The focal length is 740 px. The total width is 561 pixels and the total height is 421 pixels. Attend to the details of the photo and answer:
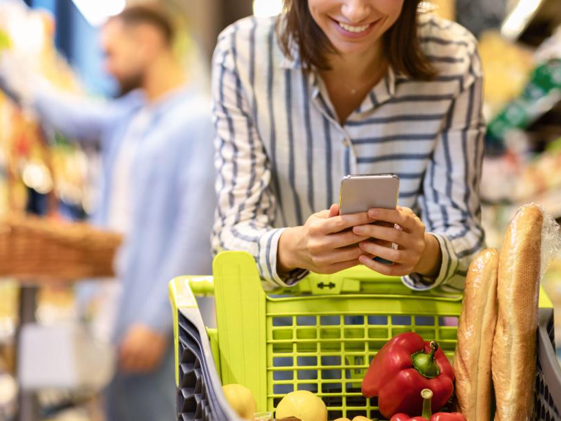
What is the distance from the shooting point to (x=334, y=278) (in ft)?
4.17

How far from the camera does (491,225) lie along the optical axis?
4668 millimetres

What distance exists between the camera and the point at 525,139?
480 centimetres

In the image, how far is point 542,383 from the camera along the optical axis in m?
1.06

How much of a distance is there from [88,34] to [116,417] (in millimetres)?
2937

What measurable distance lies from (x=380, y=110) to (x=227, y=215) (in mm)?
364

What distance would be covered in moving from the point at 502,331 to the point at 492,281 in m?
0.08

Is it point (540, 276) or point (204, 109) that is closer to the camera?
point (540, 276)

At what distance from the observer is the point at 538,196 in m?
4.10

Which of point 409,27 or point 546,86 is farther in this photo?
point 546,86

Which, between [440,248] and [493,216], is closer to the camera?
[440,248]

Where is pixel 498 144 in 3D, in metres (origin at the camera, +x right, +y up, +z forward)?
(1.48, 0.45, 5.04)

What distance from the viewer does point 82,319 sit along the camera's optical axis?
4.59 metres

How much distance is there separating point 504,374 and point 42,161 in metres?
3.60

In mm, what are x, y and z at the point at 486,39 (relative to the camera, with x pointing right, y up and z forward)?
(1316, 1091, 4723)

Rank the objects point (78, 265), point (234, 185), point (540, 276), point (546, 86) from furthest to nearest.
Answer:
point (546, 86), point (78, 265), point (234, 185), point (540, 276)

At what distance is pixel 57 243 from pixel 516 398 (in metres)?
1.84

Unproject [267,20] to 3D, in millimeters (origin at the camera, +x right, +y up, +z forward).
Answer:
(-28, 393, 1530)

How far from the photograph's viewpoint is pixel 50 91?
4.36 metres

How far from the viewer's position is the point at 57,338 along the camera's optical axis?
2.67 metres

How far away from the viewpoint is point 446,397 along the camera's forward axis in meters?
1.13

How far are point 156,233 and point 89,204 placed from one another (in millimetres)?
1416

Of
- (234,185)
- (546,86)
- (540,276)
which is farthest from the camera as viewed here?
(546,86)
